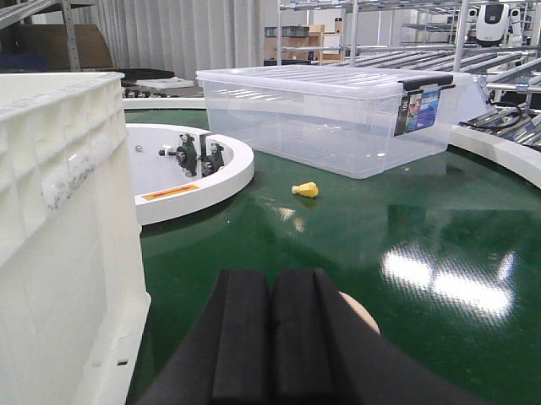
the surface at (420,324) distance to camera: 0.39 m.
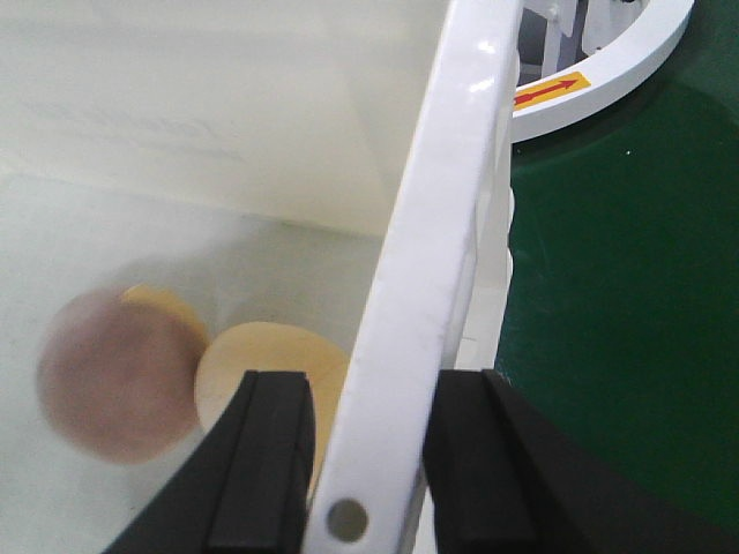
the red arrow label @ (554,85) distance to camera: 0.46 m.
